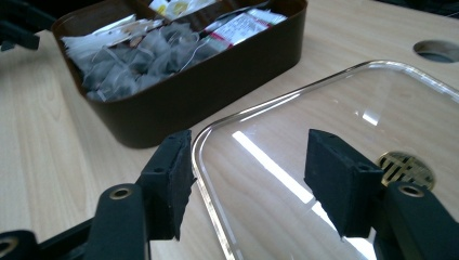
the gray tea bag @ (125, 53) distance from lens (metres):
0.250
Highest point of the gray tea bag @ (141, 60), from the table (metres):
0.061
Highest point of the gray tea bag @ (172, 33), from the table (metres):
0.060
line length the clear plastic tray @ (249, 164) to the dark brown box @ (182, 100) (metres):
0.083
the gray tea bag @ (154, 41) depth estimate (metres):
0.248
